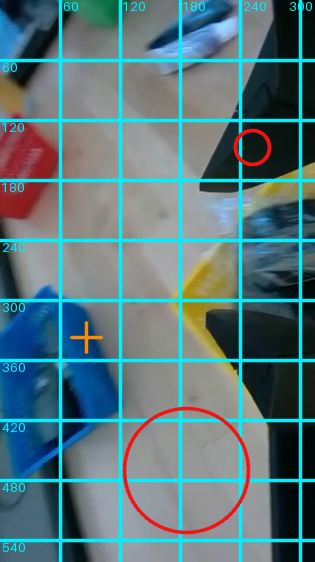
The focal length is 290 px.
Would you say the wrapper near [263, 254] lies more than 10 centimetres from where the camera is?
Yes.
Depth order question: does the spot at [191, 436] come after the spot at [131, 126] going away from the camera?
No.
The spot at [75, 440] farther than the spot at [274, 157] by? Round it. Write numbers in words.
Fifteen centimetres.
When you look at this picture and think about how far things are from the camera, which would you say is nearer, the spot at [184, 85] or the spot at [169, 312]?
The spot at [169, 312].
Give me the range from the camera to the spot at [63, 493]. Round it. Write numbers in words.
Twenty-nine centimetres.
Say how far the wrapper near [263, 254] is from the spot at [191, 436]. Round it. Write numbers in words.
Sixteen centimetres.
